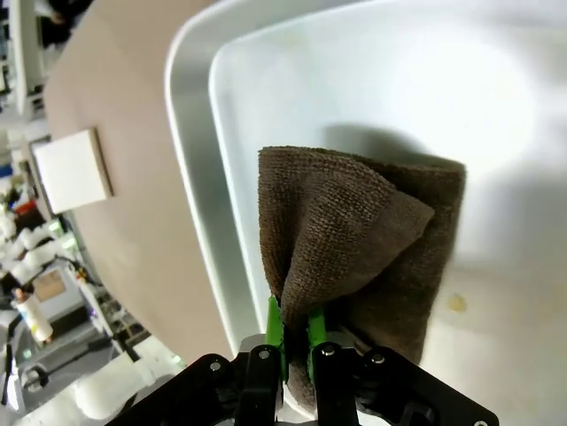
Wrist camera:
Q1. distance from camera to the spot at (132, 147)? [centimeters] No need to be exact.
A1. Around 33 cm

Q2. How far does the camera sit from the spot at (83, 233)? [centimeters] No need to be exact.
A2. Around 76 cm

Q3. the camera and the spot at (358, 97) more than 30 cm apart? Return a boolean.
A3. False

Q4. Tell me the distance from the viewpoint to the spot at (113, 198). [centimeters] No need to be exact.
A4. Around 44 cm

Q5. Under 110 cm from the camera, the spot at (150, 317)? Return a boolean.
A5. True

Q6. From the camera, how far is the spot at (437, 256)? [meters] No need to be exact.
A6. Around 0.13 m

